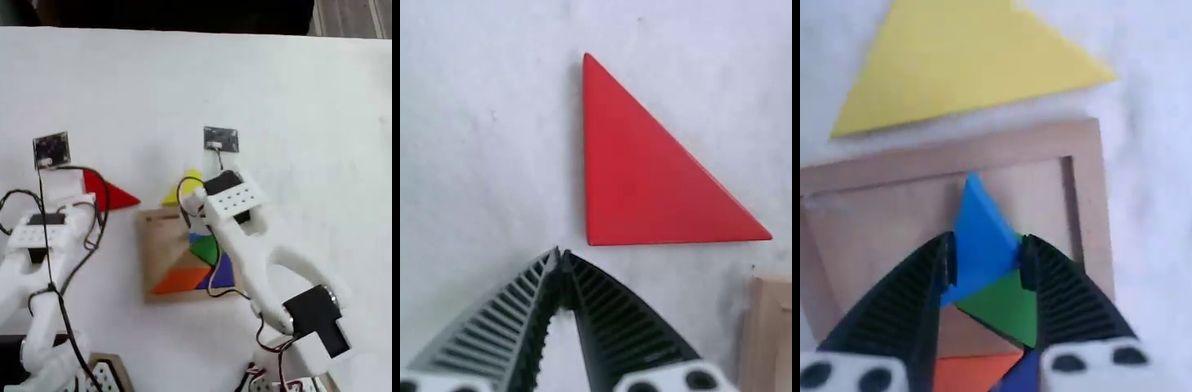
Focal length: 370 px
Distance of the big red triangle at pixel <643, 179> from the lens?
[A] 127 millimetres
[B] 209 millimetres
[A]

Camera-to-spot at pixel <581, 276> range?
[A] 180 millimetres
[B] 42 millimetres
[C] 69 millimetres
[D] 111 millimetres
[D]

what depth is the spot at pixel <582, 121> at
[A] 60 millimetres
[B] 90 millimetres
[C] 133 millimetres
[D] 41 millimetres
[C]

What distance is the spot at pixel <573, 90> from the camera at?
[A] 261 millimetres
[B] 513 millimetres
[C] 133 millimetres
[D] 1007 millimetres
[C]

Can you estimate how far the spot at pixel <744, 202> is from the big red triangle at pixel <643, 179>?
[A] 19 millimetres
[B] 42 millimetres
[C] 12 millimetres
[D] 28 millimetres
[B]

